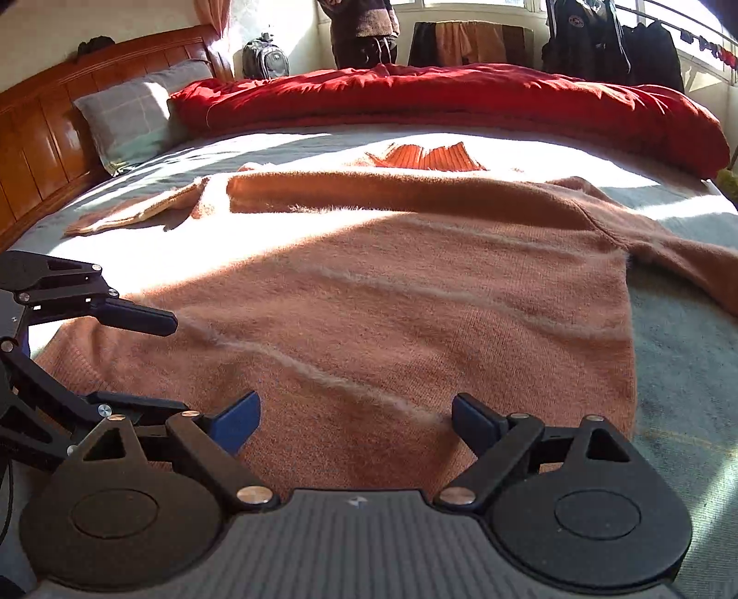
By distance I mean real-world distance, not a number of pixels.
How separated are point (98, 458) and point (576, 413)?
19.6cm

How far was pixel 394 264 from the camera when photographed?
0.26 m

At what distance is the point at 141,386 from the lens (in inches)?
7.82

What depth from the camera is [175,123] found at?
1.03 meters

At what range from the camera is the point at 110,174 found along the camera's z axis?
0.95 metres

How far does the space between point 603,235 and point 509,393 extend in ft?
0.63

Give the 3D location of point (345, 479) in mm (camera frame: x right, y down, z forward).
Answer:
(-5, 73, 143)

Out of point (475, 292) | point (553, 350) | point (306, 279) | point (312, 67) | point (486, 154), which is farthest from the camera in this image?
point (312, 67)

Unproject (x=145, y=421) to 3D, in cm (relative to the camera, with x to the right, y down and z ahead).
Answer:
(-11.2, 5.5, 15.2)

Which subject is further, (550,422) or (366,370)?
(366,370)

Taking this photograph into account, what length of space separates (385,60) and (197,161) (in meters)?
1.17

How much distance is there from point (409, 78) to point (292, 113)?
14.14 inches

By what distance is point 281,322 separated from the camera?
223 mm

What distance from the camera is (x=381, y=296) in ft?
0.75

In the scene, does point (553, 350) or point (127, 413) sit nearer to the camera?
point (127, 413)

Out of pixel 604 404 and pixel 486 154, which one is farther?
pixel 486 154

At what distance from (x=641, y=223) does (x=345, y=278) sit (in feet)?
1.08

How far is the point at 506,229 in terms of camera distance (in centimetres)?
27.1

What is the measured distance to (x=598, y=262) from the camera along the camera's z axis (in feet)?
0.73

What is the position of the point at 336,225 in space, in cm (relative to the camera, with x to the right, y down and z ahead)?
(-1.9, -8.4, 31.0)

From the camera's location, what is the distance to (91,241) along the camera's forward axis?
437 millimetres

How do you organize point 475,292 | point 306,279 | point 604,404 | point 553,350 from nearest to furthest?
point 604,404 → point 553,350 → point 475,292 → point 306,279

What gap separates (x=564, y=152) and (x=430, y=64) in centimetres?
140.4
